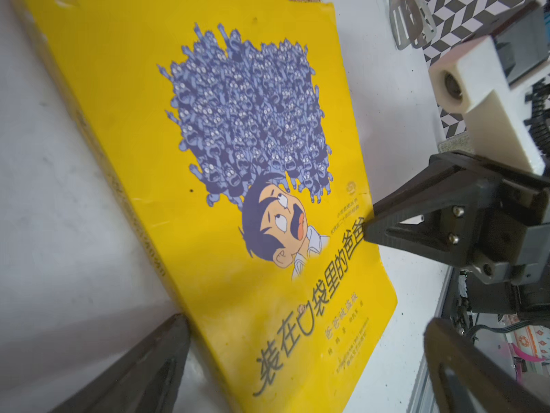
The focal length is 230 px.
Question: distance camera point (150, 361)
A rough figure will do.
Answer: 0.07 m

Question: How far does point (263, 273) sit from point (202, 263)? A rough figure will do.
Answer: 0.03 m

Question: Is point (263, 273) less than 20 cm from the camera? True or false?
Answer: true

